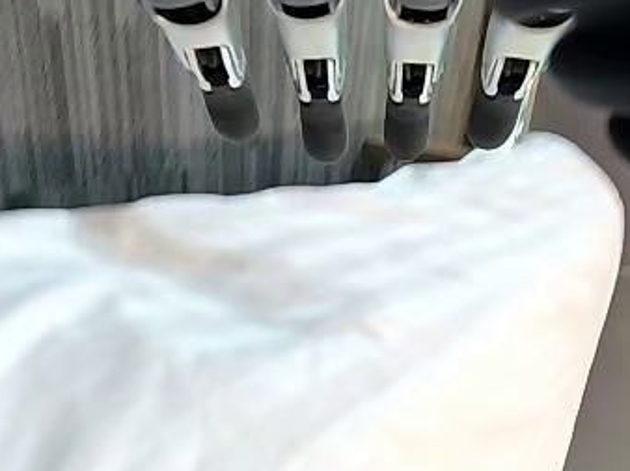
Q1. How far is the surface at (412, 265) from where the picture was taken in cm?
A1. 41.0 centimeters from the camera.

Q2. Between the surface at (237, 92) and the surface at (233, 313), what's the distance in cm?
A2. roughly 17.5 centimeters

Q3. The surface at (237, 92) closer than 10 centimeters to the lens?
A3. nope

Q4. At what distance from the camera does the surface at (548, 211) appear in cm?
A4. The surface at (548, 211) sits about 58.2 centimeters away.

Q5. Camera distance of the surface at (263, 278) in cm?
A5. 35.3 centimeters.

